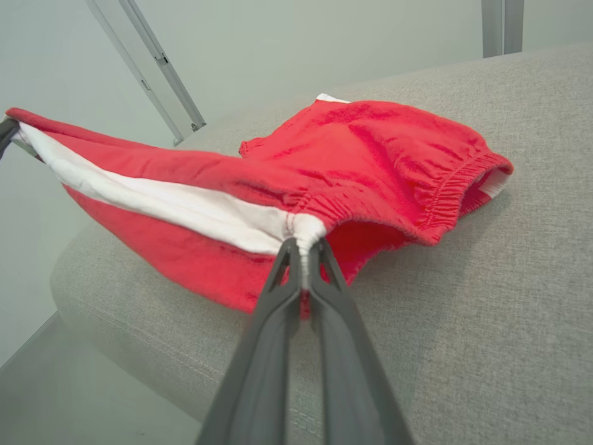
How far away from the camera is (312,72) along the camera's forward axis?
814 mm

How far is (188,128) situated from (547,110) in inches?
41.61

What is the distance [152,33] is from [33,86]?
387 millimetres

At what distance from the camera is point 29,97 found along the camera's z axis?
70.7cm

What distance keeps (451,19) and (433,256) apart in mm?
630

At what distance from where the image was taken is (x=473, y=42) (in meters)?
0.612

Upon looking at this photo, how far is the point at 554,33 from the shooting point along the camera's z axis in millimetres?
537

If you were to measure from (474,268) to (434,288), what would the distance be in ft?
0.085

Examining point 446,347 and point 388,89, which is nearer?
point 446,347

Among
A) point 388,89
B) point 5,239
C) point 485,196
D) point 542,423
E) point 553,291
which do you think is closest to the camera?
point 542,423

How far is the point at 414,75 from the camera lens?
0.400 m

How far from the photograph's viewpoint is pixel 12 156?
0.688 m

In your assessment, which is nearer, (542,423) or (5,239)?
(542,423)

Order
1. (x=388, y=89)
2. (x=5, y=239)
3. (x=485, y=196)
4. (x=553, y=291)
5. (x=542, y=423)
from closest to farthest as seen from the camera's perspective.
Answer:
(x=542, y=423)
(x=553, y=291)
(x=485, y=196)
(x=388, y=89)
(x=5, y=239)

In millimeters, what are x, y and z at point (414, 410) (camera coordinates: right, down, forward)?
(57, 92, 147)

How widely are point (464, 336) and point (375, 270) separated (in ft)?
0.234

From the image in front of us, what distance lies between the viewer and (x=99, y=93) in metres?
0.842

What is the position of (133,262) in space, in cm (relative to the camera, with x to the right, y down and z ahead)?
(-18.5, 4.6, 34.0)

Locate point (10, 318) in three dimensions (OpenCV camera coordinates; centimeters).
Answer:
(-70.4, 23.7, 70.9)

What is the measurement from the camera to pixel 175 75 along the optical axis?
1.010 meters

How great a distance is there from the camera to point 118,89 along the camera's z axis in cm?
88.7

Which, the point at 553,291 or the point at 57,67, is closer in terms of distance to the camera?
the point at 553,291

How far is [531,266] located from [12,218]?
38.44 inches
